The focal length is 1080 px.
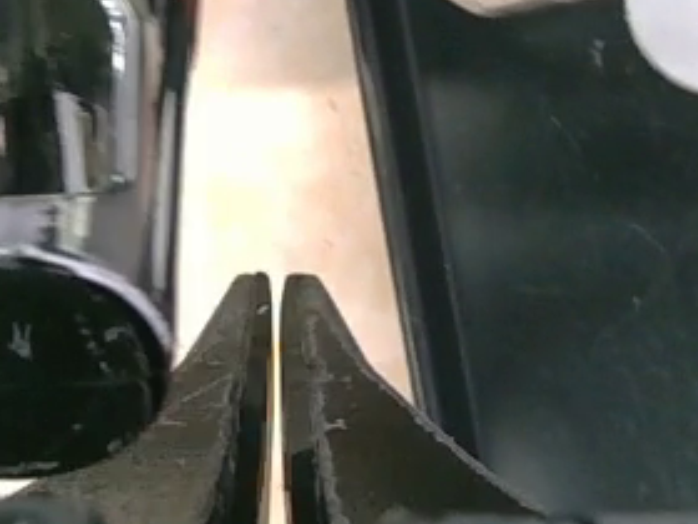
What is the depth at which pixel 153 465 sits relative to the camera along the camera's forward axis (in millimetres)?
85

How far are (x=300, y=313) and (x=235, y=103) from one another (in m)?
0.21

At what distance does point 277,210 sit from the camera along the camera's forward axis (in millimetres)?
324

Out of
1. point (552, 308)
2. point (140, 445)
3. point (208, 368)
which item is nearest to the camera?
point (140, 445)

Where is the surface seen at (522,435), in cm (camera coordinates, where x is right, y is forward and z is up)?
(5.0, 32.1, -4.9)

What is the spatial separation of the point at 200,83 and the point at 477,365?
0.386ft

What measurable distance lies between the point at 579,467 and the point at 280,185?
11.9 cm

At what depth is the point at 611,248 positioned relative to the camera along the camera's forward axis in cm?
31.6

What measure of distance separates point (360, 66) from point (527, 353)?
3.80 inches

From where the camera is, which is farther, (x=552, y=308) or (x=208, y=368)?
(x=552, y=308)

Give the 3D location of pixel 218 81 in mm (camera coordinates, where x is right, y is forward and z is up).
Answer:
(-40, 324, 55)

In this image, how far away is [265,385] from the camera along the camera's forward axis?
0.12 meters

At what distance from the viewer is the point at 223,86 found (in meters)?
0.32

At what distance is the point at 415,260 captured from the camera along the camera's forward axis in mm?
302

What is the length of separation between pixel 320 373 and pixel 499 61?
0.23 meters

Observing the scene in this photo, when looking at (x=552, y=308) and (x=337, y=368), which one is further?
(x=552, y=308)

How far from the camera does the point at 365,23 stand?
0.30m

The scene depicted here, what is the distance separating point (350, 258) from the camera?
323 millimetres

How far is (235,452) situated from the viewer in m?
0.09

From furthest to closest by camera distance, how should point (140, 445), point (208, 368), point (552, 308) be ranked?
point (552, 308)
point (208, 368)
point (140, 445)

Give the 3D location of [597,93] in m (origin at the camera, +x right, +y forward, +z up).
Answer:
(0.072, 0.314, 0.049)

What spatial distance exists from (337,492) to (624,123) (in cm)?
25.4
